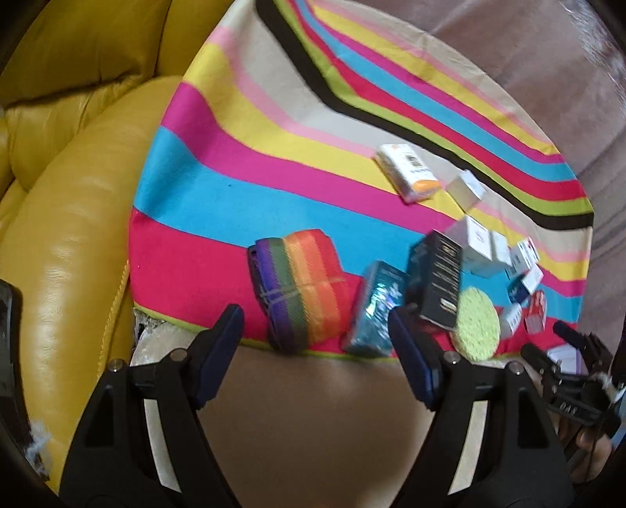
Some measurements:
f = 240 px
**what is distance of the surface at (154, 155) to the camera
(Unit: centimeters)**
Its depth is about 14.6 cm.

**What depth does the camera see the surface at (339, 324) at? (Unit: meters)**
It's roughly 0.146 m from the lens.

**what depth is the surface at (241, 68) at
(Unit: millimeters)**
That's 185 mm.

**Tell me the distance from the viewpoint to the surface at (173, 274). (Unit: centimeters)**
The surface at (173, 274) sits about 15.4 cm away.

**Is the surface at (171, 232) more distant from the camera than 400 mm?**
nope

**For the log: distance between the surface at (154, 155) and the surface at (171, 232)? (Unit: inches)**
Straight line: 2.5 in.

